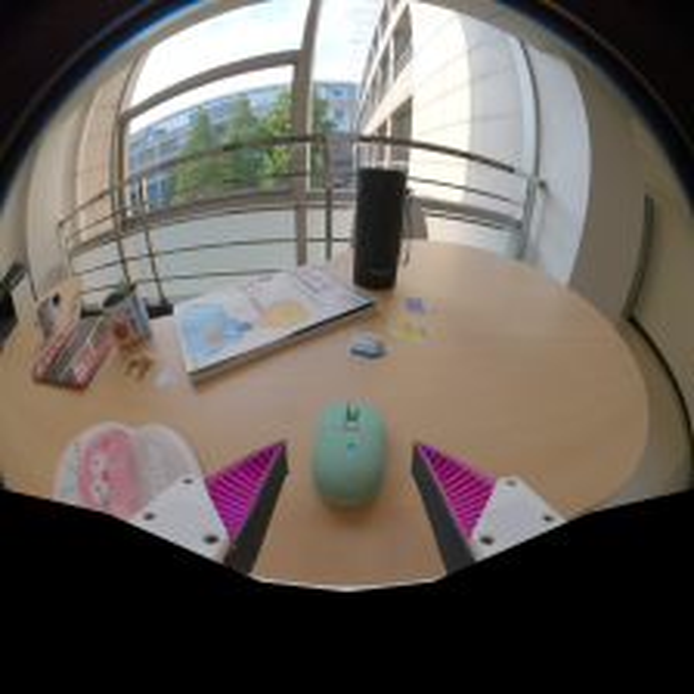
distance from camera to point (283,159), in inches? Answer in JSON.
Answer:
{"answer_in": 49.9}
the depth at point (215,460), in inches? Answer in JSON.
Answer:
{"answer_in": 8.2}
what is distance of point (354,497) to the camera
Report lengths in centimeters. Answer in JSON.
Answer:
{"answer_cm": 17.3}
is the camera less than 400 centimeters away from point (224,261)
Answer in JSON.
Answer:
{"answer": true}
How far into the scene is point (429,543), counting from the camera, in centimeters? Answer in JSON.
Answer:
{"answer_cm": 15.8}
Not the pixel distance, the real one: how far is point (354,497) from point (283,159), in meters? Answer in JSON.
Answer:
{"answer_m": 1.662}
